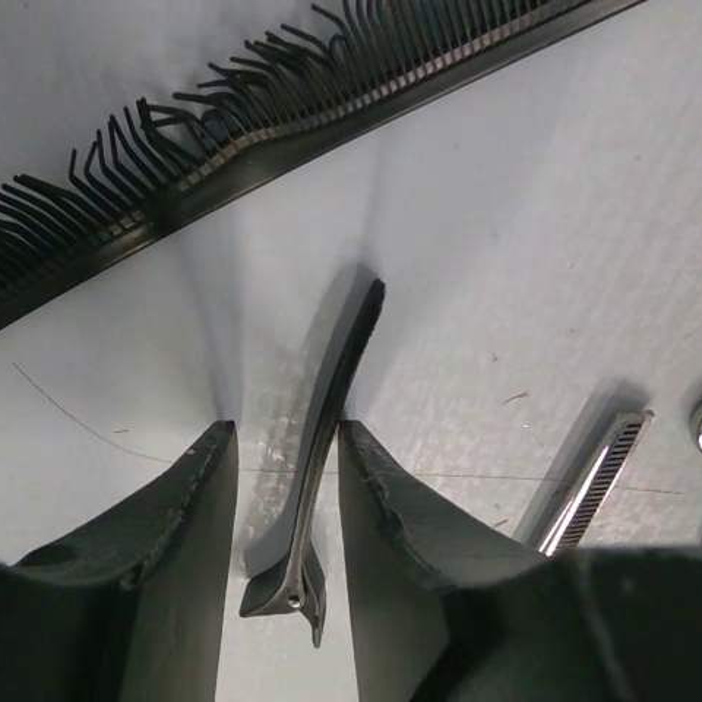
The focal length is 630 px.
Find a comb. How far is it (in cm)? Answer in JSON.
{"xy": [180, 154], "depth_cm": 11.0}
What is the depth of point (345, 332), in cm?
13.6
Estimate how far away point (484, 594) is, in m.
0.04
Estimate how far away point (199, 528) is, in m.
0.09
